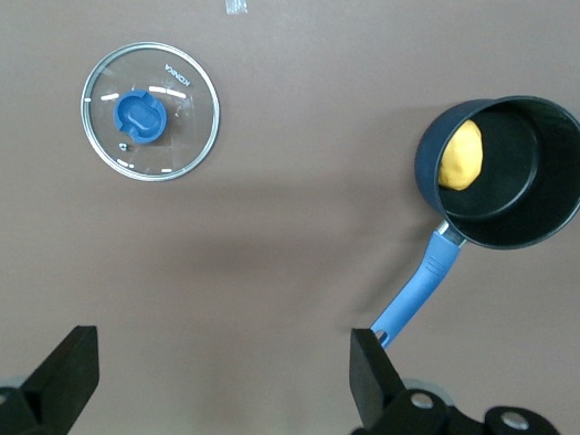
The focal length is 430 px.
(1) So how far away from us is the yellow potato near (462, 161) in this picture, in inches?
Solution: Its depth is about 20 inches.
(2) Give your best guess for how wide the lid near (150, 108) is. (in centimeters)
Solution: Somewhere near 17 centimeters.
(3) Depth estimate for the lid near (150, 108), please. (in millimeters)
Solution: It's 483 millimeters away.
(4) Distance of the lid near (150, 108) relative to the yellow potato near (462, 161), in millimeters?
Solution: Straight line: 367 millimeters.
